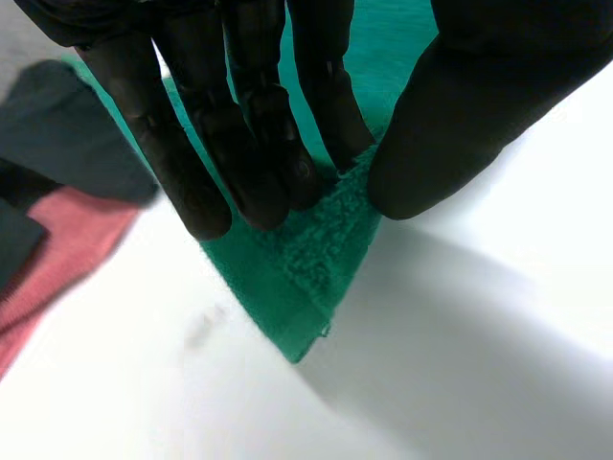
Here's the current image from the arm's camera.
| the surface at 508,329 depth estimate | 17 cm |
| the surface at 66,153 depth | 28 cm |
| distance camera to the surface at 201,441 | 20 cm |
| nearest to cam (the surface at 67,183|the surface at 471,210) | the surface at 471,210 |
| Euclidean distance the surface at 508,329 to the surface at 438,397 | 5 cm |
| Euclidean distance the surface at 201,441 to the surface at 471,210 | 19 cm |
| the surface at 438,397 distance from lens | 17 cm |
